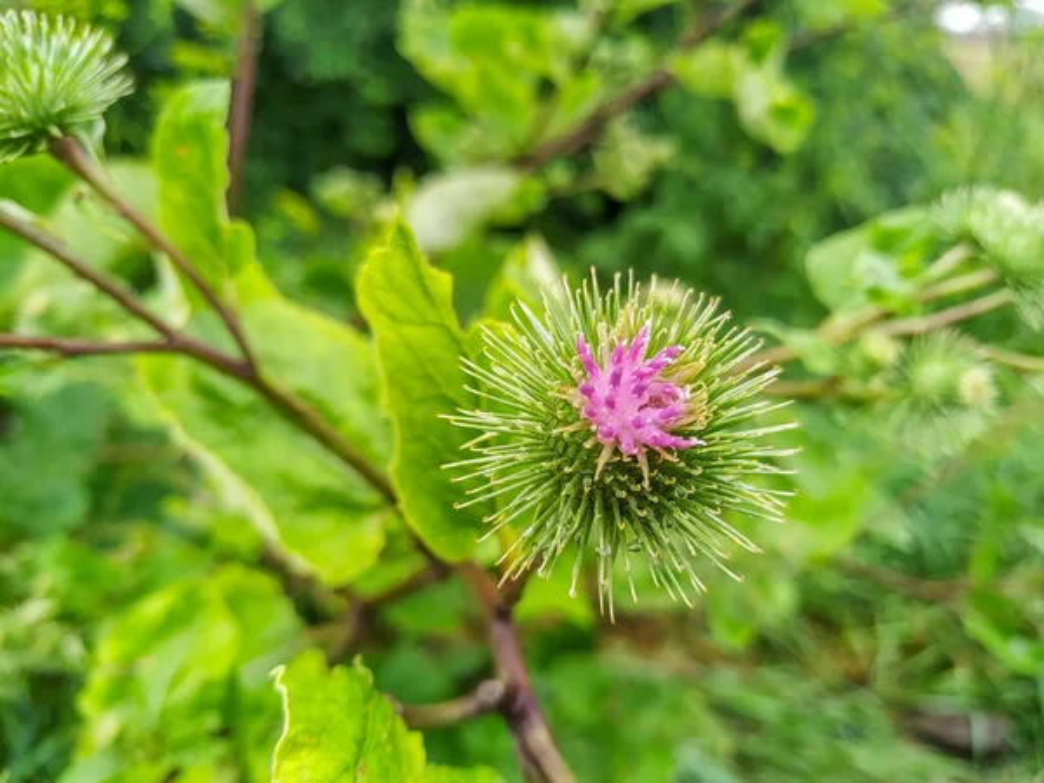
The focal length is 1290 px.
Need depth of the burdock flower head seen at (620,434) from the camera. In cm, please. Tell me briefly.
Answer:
I'd estimate 12.0 cm.
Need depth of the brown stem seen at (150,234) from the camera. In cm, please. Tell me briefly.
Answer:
I'd estimate 14.7 cm.
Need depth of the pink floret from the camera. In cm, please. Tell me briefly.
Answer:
I'd estimate 12.0 cm.
